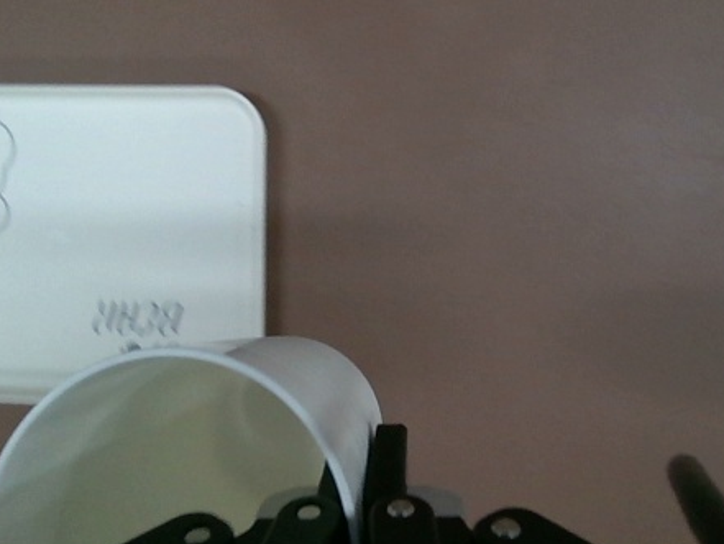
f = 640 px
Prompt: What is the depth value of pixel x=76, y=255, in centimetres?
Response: Approximately 46.4 centimetres.

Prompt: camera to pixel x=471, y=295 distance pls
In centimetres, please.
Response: Approximately 42.7 centimetres.

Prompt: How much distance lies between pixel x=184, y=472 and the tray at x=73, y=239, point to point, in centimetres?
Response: Approximately 30.9 centimetres.

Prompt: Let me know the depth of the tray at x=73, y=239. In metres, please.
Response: Approximately 0.463 metres.

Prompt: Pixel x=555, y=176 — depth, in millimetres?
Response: Approximately 409 millimetres.

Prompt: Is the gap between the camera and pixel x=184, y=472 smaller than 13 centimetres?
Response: No.

